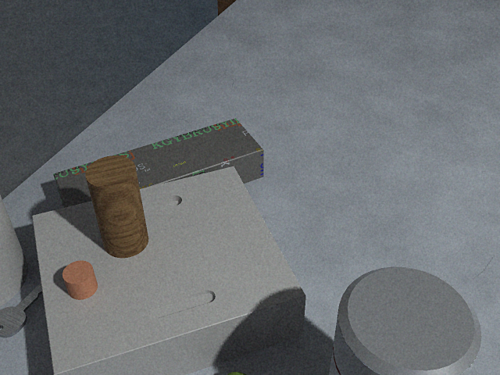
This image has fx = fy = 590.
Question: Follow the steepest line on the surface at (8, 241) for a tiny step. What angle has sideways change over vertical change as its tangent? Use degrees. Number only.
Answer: 0

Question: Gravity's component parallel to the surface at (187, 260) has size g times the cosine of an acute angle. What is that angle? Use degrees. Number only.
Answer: 90

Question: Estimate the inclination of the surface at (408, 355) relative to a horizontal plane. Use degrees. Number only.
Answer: 0

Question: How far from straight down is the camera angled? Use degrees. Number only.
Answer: 48

